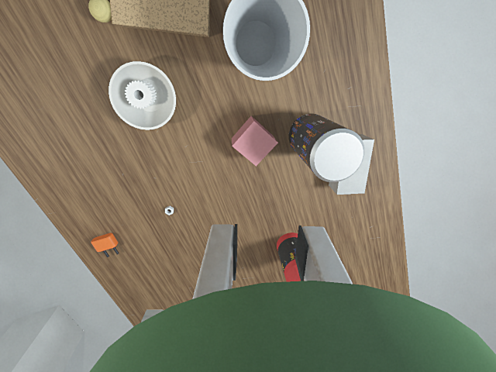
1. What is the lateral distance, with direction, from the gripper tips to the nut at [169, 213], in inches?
5.8 in to the left, more or less.
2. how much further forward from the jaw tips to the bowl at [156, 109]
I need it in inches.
That'd be 11.3 in.
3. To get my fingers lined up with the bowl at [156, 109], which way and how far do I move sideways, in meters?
Around 0.144 m to the left.
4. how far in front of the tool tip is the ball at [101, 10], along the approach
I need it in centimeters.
Around 25.9 cm forward.
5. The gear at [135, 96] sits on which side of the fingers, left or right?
Left.
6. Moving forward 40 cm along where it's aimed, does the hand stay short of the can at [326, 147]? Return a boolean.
false
